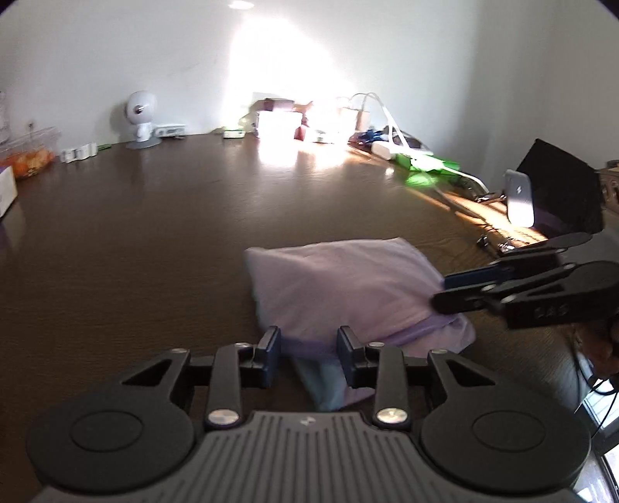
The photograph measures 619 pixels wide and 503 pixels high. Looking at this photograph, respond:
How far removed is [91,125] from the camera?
20.91 inches

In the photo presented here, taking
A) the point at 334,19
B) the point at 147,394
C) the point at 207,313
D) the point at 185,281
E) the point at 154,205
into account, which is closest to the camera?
the point at 147,394

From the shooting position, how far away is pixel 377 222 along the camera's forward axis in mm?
348

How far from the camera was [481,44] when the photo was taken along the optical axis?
646 millimetres

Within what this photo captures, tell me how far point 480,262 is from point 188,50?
74.6 cm

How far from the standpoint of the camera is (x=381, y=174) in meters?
0.510

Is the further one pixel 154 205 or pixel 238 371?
pixel 154 205

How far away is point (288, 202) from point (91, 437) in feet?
1.128

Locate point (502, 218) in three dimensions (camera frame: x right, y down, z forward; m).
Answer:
(0.352, -0.080, 0.441)

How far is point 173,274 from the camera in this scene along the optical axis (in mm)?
230

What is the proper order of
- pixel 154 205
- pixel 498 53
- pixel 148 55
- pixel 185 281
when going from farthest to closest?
1. pixel 498 53
2. pixel 148 55
3. pixel 154 205
4. pixel 185 281

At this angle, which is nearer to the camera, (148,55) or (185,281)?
(185,281)

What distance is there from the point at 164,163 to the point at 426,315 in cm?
47.9

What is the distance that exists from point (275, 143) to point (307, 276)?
0.505m

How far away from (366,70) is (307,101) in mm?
192

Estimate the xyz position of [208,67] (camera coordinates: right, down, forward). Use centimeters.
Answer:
(-24.9, -47.7, 55.9)

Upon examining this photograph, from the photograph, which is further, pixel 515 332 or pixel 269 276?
pixel 515 332

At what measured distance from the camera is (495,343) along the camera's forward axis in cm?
20.6

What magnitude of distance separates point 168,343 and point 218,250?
0.367 ft

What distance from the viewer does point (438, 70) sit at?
0.694m

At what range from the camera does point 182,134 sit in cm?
60.7

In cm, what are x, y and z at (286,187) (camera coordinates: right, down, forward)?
(-3.3, -10.8, 40.4)

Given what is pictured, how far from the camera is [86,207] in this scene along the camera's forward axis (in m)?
0.304
